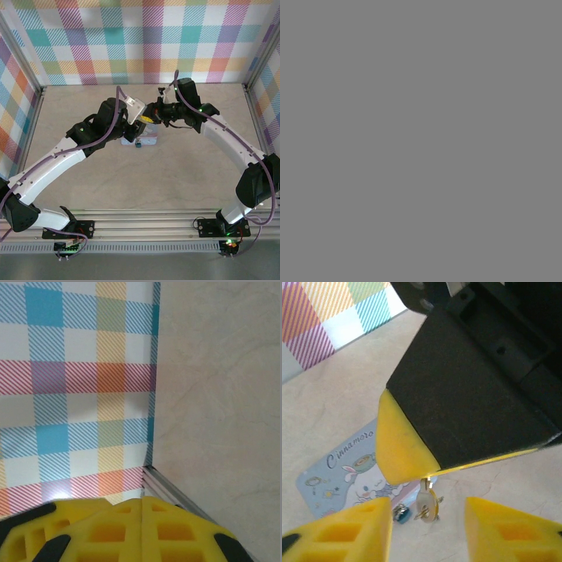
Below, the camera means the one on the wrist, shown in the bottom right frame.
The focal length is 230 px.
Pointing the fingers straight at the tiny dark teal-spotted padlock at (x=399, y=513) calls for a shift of 3.8 cm left and 18.8 cm down.
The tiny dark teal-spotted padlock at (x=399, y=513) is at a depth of 32.8 cm.
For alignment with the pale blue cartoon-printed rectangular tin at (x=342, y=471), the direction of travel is left.
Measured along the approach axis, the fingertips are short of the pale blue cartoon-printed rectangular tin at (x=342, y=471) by 19.5 cm.
